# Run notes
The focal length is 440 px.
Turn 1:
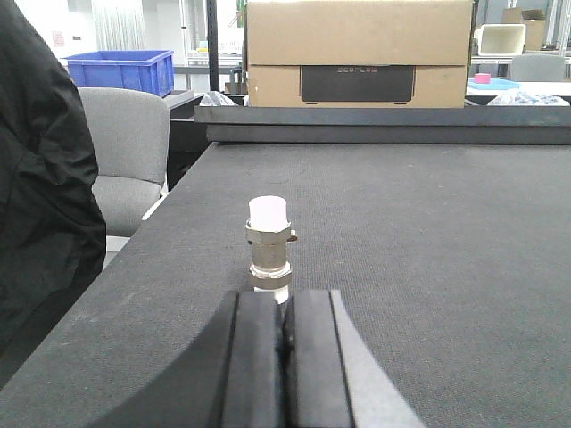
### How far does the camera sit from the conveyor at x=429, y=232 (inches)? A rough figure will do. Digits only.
21

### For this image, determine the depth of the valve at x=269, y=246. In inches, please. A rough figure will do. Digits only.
15

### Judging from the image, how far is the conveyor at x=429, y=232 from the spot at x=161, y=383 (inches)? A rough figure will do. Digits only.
20

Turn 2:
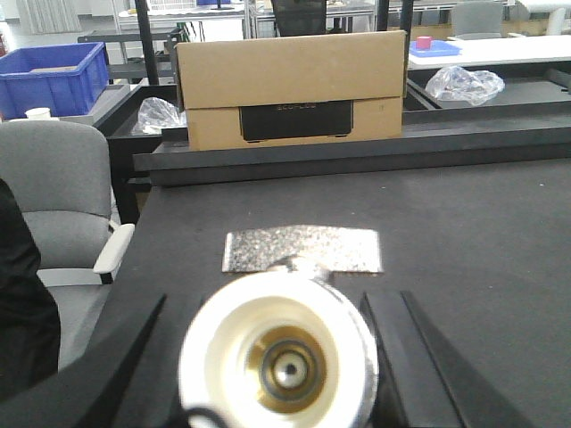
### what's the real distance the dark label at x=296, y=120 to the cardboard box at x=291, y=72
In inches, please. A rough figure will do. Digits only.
4

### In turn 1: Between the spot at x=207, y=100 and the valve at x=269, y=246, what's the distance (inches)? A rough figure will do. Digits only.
46

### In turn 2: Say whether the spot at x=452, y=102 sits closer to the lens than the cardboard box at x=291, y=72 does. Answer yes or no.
No

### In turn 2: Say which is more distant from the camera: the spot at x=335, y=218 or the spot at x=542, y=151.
spot at x=542, y=151

